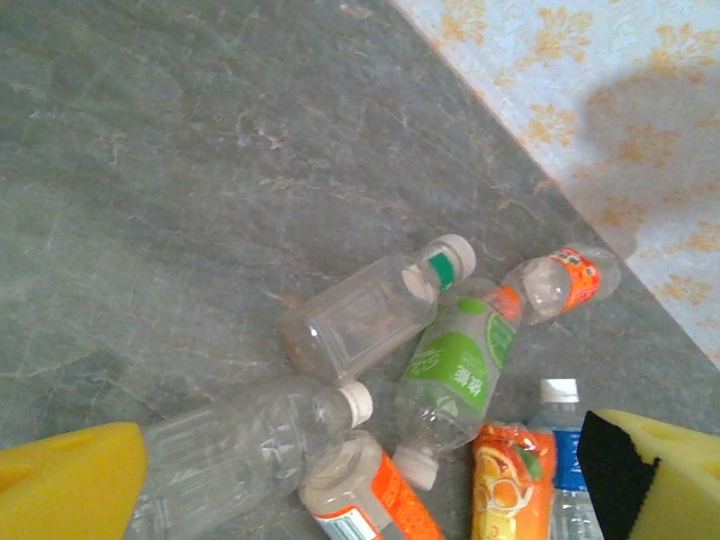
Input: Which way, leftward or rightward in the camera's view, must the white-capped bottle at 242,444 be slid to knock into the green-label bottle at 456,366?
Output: rightward
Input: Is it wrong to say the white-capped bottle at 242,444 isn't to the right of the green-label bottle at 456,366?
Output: no
